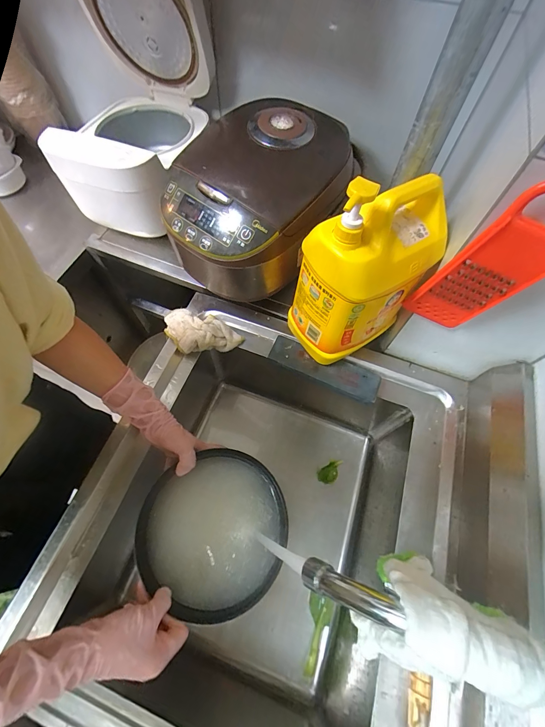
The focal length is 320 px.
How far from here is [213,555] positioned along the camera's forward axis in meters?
0.466

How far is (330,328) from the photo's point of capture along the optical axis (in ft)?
1.577

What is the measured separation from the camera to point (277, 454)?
811 millimetres

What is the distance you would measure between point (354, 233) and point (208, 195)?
0.243 meters

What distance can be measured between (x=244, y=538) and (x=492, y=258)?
48.3 centimetres

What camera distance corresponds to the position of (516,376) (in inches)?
20.54

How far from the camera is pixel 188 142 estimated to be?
665 mm

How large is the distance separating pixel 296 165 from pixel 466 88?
236 mm

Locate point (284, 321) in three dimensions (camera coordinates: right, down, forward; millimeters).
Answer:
(23, -90, 636)

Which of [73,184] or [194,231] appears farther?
[73,184]

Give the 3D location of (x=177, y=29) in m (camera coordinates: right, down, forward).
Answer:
(-0.176, -0.621, 0.526)

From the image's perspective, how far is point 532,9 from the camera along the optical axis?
1.546 feet

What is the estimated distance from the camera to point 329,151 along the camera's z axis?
540 millimetres

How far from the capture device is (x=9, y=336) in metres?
0.282

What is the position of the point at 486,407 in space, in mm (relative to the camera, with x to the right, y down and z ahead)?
(392, 76, 600)

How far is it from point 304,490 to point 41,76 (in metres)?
1.250

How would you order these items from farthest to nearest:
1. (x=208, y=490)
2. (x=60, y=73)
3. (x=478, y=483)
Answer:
1. (x=60, y=73)
2. (x=478, y=483)
3. (x=208, y=490)

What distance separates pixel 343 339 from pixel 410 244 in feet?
0.543

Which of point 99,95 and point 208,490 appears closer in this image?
point 208,490

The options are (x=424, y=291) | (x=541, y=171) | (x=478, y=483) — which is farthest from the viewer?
(x=478, y=483)

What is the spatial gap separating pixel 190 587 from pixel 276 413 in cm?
42.5

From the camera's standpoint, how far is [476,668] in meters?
0.208

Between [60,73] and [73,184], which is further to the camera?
[60,73]
